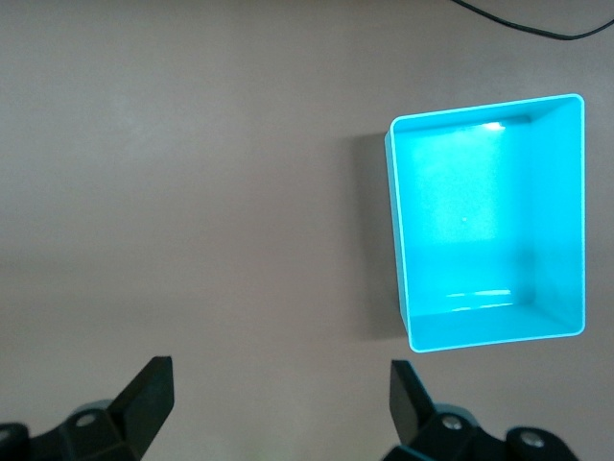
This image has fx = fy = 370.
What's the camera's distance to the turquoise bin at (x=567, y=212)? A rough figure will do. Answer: Approx. 51 centimeters.
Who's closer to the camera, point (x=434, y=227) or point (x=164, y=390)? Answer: Point (x=164, y=390).
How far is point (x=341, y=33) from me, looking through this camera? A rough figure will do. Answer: Approx. 54 centimeters.
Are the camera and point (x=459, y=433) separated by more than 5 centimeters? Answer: Yes.
